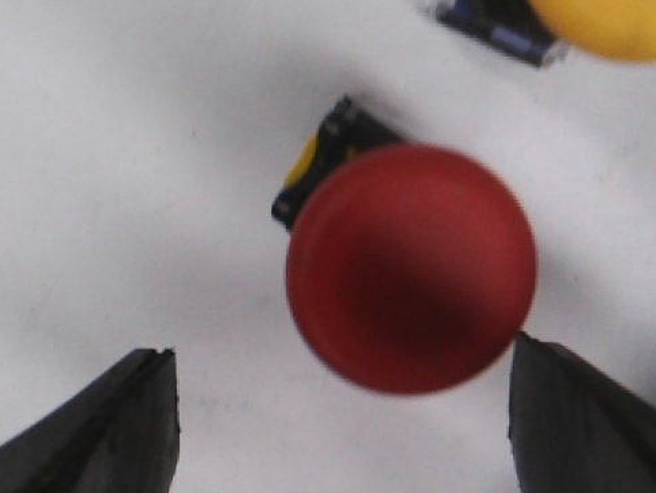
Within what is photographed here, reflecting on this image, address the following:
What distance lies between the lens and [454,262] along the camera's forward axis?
0.322 feet

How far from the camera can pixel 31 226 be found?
17.3cm

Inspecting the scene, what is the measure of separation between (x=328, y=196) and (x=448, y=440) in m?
0.12

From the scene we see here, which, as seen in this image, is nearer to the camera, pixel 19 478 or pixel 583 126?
pixel 19 478

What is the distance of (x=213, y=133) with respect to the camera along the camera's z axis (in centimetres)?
16.7

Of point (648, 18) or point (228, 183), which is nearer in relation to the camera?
point (648, 18)

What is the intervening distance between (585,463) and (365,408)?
102mm

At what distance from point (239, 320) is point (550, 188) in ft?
0.30

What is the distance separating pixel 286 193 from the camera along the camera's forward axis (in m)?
0.13

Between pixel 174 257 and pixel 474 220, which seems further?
pixel 174 257

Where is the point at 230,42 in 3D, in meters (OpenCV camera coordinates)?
(-0.024, -0.049, 0.161)

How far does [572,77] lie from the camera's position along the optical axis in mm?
166

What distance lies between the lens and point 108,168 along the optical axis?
0.554ft

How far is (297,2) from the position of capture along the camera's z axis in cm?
15.9

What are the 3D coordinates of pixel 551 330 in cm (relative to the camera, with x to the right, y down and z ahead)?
(6.3, 2.3, 18.5)

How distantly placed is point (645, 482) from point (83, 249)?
0.14 meters

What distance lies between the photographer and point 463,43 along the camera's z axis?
0.533 ft

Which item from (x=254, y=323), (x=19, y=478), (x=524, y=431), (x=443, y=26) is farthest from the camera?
(x=254, y=323)

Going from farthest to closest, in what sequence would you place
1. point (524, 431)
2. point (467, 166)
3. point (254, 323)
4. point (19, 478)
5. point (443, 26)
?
point (254, 323), point (443, 26), point (524, 431), point (467, 166), point (19, 478)

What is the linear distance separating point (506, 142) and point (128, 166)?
0.318ft

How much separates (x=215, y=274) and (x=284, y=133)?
0.04 m

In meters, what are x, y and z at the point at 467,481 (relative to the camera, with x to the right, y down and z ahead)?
(0.042, 0.070, 0.199)

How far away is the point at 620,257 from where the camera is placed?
18.0 cm
